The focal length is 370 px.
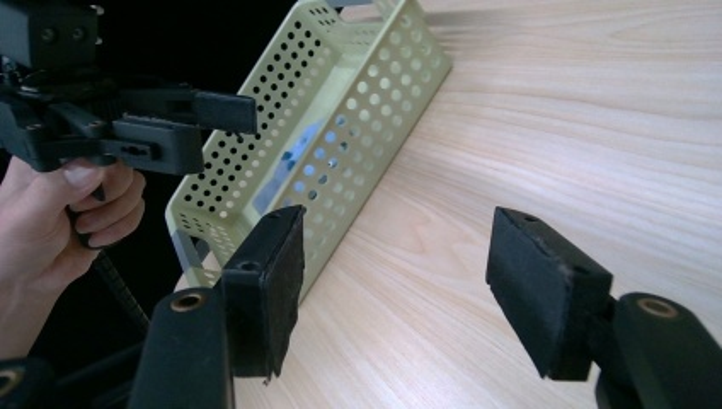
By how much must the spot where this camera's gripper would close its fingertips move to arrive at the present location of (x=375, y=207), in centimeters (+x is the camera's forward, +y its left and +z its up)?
(20.8, -0.4, 0.4)

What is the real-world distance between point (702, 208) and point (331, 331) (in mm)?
242

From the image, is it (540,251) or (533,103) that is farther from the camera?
(533,103)

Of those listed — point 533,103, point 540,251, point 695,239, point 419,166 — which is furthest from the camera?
point 419,166

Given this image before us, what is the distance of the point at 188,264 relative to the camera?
33.0cm

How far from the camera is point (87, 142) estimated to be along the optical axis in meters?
0.169

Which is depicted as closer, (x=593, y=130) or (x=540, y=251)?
(x=540, y=251)

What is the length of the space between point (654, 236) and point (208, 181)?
41.6 cm

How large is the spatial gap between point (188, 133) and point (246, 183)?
29.9 cm

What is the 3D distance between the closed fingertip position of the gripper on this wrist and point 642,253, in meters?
0.149

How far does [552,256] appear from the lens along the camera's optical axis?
74 millimetres

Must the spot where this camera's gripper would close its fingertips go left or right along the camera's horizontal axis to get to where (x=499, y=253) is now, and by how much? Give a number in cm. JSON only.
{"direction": "right", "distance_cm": 2.7}

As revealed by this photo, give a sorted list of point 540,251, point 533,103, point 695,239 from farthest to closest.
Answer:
point 533,103
point 695,239
point 540,251

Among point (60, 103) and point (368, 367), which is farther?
point (368, 367)

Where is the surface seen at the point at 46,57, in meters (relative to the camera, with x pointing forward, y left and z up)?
(0.197, 0.168, 0.079)

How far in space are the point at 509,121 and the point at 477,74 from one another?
0.064 m

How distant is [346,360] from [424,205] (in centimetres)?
13.0

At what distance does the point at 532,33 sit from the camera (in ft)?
0.934

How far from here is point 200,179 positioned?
0.432 metres

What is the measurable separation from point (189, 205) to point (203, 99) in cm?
22.8

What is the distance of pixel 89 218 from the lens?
0.236 meters

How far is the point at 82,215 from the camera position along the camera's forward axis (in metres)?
0.236

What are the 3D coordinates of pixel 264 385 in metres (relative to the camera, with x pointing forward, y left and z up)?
(0.320, 0.083, -0.158)

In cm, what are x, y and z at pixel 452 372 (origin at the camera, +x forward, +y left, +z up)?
(21.9, -5.4, -10.0)

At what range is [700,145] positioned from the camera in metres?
0.184

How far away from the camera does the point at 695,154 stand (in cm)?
18.4

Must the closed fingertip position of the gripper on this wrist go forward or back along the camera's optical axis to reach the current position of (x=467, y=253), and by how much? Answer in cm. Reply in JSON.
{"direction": "forward", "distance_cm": 13.2}
